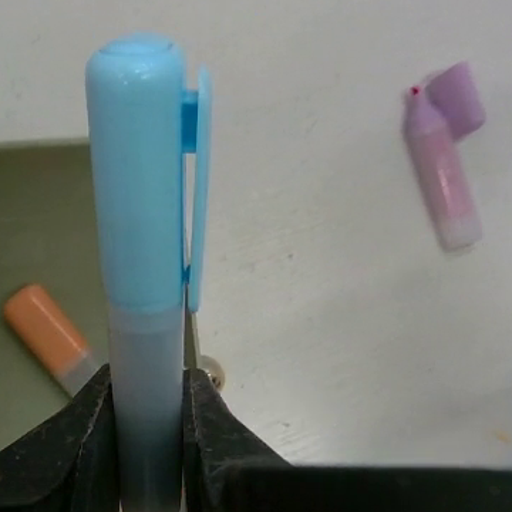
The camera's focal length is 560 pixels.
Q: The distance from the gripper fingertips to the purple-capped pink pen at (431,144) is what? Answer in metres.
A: 0.285
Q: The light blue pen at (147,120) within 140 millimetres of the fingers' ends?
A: yes
